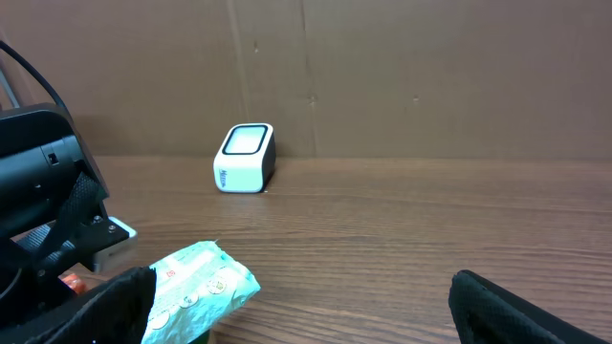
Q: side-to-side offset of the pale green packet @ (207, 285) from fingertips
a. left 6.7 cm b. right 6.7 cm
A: a
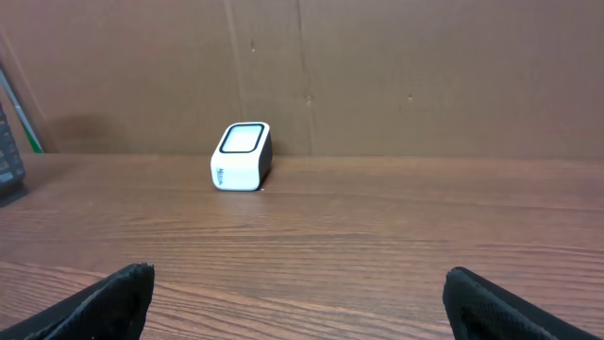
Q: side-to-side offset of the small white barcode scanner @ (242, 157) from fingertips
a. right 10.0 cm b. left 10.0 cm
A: b
